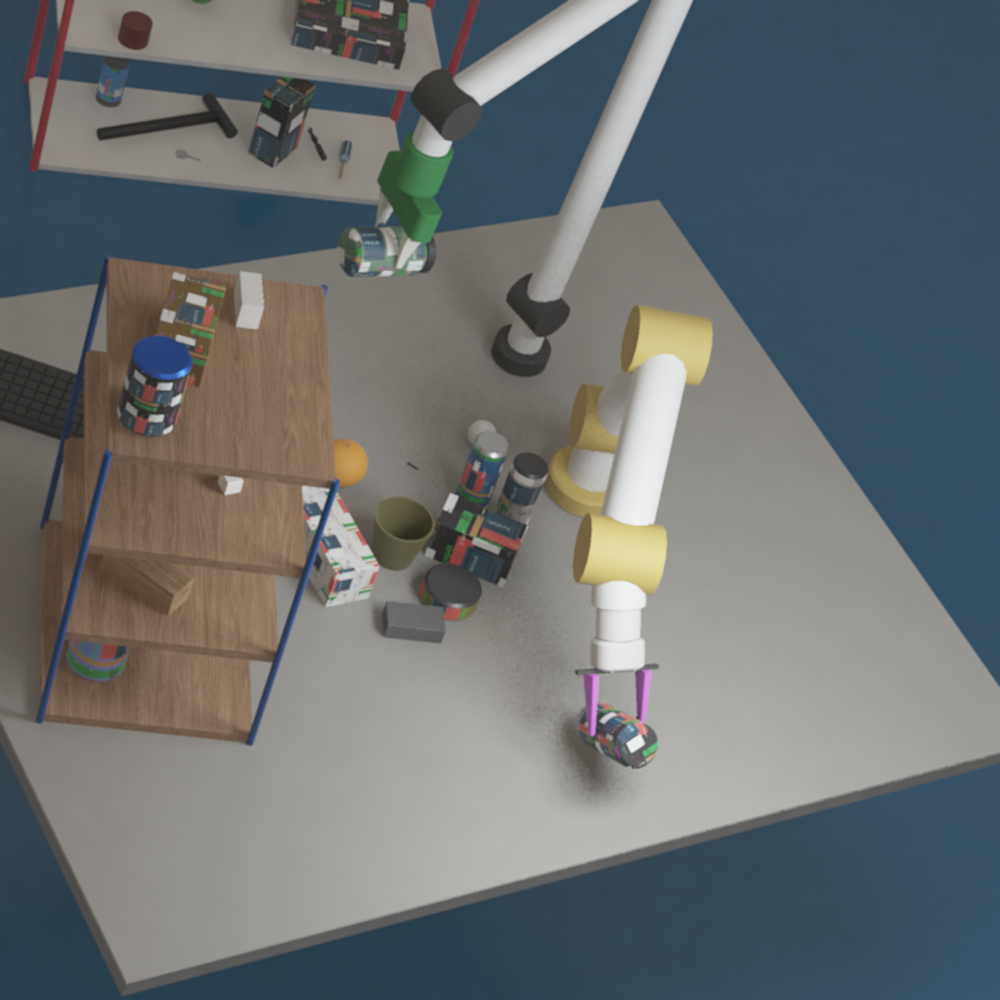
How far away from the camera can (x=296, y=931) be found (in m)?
4.255

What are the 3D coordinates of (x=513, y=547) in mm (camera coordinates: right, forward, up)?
(19, 4731, -68)

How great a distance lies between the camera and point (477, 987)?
5.273 m

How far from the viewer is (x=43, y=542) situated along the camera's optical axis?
15.075 feet

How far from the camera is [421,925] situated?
5329mm

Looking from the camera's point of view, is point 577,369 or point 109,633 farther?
point 577,369

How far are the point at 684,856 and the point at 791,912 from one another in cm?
20.3

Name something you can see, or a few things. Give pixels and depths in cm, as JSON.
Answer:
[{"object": "jar", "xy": [619, 736], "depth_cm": 444.3}, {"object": "box", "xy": [476, 539], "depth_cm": 472.4}]

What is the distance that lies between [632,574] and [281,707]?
517mm

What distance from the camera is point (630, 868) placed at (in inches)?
217.56

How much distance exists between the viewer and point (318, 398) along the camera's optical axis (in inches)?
164.58

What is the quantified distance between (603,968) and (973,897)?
726 millimetres

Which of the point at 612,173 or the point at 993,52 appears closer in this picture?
the point at 612,173

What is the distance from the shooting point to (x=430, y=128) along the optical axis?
4.499 m

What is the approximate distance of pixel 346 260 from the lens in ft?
15.225

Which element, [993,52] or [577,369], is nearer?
[577,369]

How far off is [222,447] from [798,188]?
3.059m

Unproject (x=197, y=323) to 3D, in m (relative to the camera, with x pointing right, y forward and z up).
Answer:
(-0.378, 4.115, 0.221)
